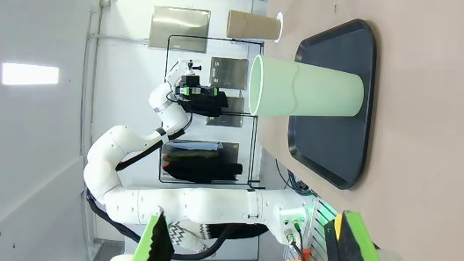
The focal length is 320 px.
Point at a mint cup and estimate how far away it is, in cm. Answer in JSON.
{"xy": [284, 88], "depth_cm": 41.5}
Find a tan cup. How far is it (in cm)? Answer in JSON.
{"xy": [242, 25], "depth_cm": 89.9}
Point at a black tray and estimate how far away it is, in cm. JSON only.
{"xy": [329, 144], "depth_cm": 55.9}
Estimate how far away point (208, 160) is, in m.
4.10
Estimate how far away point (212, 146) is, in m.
4.07
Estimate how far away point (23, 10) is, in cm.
205.6
